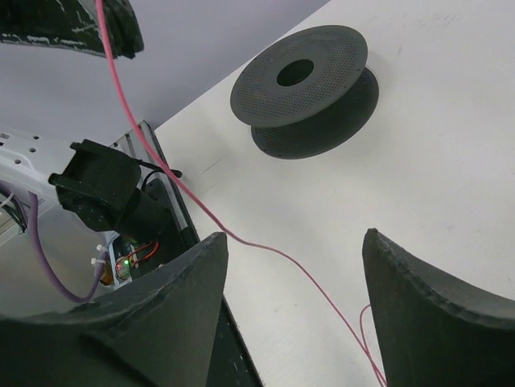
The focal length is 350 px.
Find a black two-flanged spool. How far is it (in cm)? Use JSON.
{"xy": [306, 86], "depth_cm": 43.2}
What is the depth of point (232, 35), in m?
0.670
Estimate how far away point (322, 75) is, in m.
0.432
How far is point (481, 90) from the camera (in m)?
0.403
